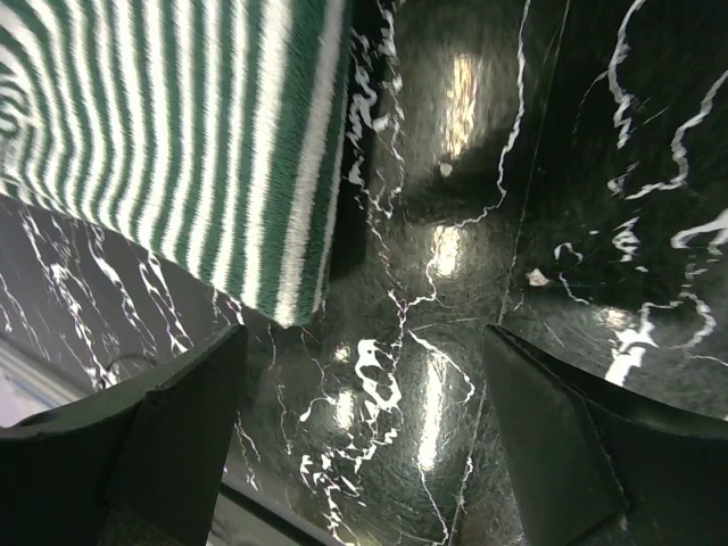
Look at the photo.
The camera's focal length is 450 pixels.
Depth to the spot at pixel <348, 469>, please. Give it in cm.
27.3 cm
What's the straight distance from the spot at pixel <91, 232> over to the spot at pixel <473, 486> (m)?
0.286 m
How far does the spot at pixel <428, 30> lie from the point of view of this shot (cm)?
13.3 cm
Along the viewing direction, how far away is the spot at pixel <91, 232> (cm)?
29.9 cm
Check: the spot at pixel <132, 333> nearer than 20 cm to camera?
No
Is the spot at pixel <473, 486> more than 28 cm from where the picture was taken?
No
